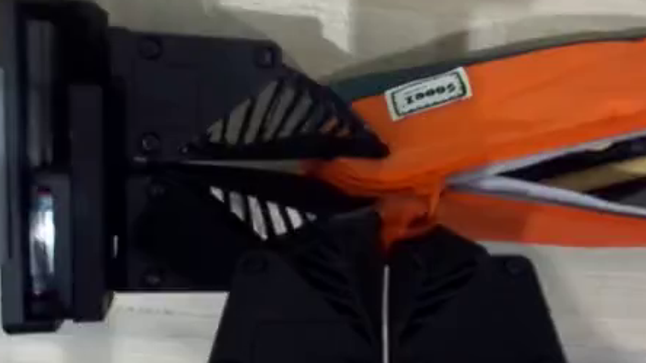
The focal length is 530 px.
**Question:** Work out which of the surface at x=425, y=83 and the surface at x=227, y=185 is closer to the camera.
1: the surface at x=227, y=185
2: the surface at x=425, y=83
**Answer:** 1

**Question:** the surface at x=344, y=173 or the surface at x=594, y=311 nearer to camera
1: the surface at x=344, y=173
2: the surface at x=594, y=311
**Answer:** 1

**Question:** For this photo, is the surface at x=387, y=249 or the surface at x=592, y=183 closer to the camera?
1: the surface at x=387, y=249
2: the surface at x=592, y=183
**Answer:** 1

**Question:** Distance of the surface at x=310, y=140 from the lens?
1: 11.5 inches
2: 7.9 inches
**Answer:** 2

